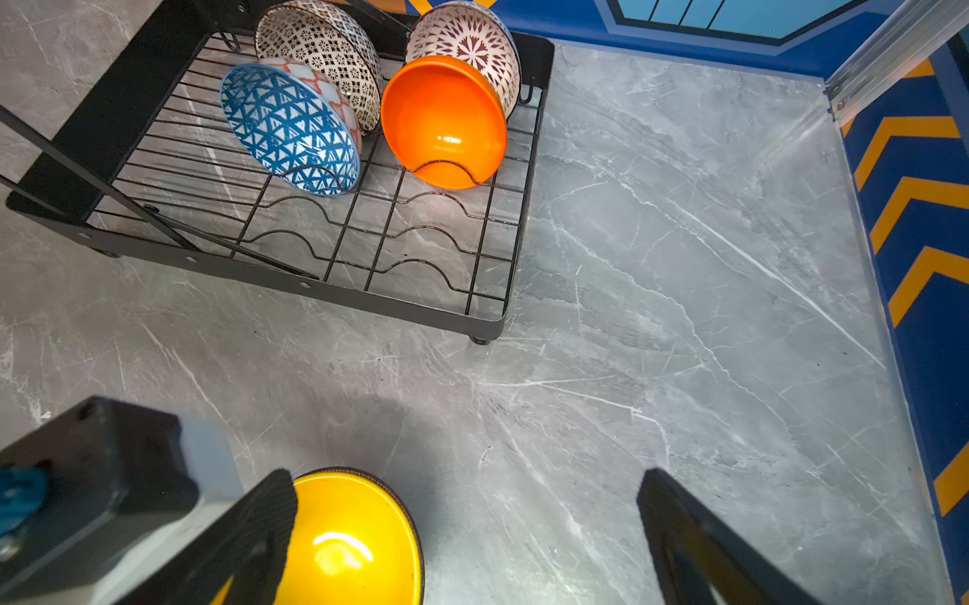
1. Side offset from my fingertips to the orange bowl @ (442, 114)?
0.033 meters left
2. Still short of the orange bowl after the jaws advance 0.5 meters straight ahead?
No
3. As seen by the hand camera, should the hand move up or down to line up on the orange bowl?
Up
